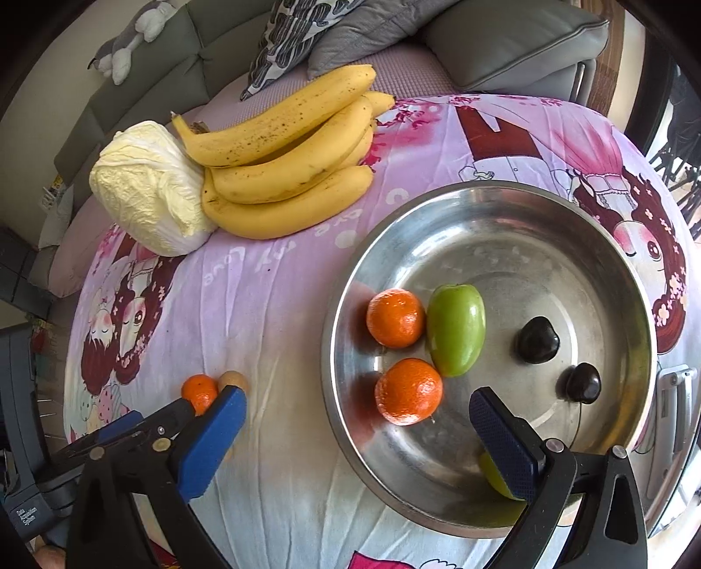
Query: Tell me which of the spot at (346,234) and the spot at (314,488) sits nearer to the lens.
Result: the spot at (314,488)
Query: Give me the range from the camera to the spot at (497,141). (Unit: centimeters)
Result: 21.7 cm
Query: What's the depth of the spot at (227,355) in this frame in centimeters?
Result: 21.8 cm
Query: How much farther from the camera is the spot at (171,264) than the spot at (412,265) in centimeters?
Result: 9.6 cm
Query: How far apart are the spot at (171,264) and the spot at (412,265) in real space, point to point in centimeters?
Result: 29.8 cm
